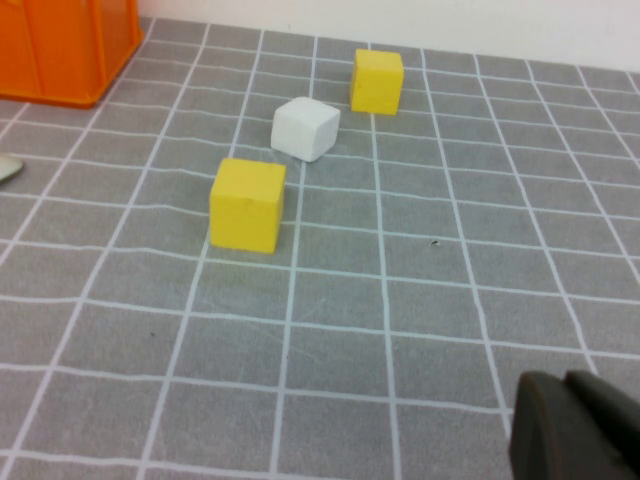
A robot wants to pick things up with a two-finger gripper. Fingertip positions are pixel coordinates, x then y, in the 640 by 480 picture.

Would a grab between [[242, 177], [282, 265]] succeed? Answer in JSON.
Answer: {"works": true}

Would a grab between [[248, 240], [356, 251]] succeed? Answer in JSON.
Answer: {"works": false, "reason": "finger_hits_object"}

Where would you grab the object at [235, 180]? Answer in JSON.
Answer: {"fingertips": [[196, 211], [298, 224]]}

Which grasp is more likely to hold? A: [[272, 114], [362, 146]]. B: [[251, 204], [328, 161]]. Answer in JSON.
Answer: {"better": "A", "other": "slips"}

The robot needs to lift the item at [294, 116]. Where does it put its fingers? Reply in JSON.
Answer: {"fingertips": [[254, 123], [353, 153]]}

